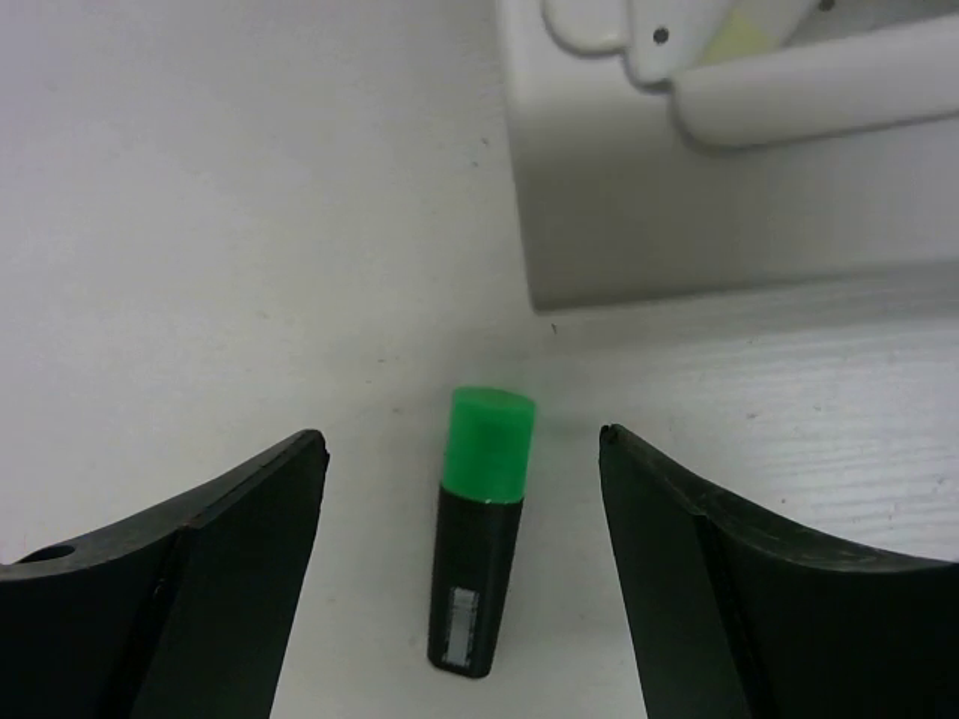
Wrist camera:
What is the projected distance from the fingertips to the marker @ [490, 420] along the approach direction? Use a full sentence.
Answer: The gripper's remaining advance to be level with the marker @ [490, 420] is 21 millimetres.
